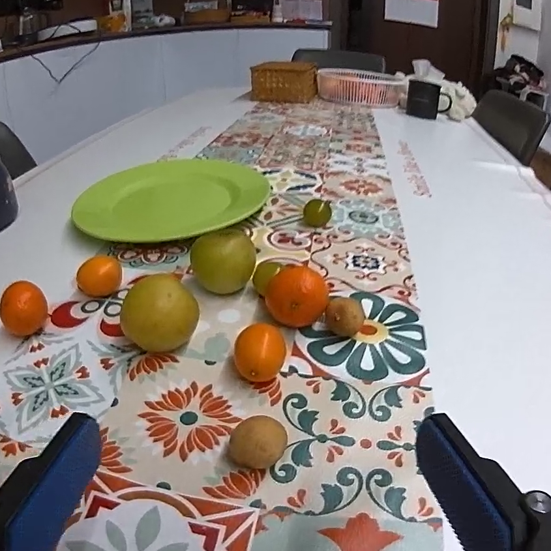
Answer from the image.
> Is the small brown round fruit seen at (258, 442) thinner than 2 inches in width?
(1) No (2) Yes
2
> The small brown round fruit seen at (258, 442) won't move. To reach it, does the white basket seen at (338, 86) go up or down in the image?
(1) down (2) up
1
> For the white basket seen at (338, 86) to reach the small brown round fruit seen at (258, 442), which depth direction relative to the camera is needed: farther or closer?
(1) farther (2) closer
2
> does moving the wicker basket seen at (276, 80) to the small brown round fruit seen at (258, 442) mean bringing it closer to the camera or farther from the camera?
(1) farther (2) closer
2
